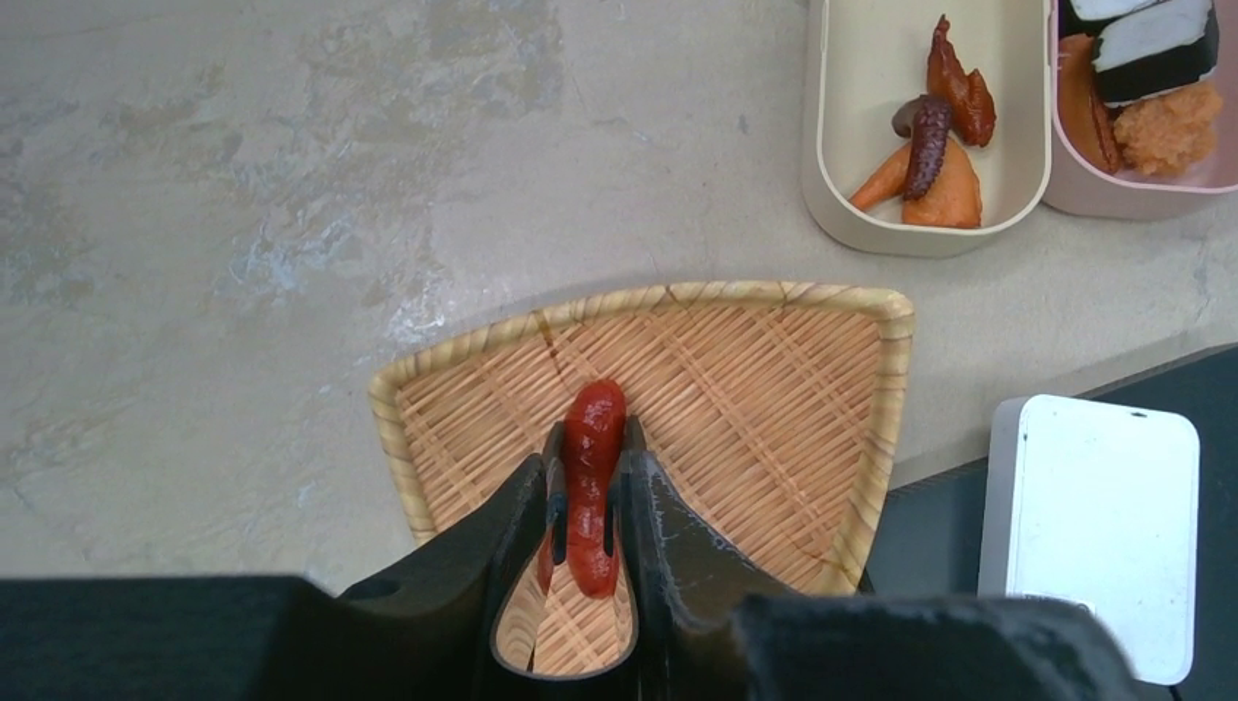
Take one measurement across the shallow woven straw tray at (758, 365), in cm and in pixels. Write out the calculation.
Physical size ≈ 21.7 cm
Opposite edges: (372, 380), (894, 447)
Size in pixels = sqrt((894 - 372)^2 + (447 - 380)^2) = 526 px
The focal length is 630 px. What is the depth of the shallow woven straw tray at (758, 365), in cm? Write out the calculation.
Distance = focal length * physical size / size in pixels = 630 * 21.7 / 526 = 26.0 cm
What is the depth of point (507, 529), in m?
0.10
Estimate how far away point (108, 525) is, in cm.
30.7
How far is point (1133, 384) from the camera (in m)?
0.27
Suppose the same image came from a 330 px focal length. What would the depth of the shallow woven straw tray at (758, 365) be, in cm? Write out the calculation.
Distance = focal length * physical size / size in pixels = 330 * 21.7 / 526 = 13.6 cm
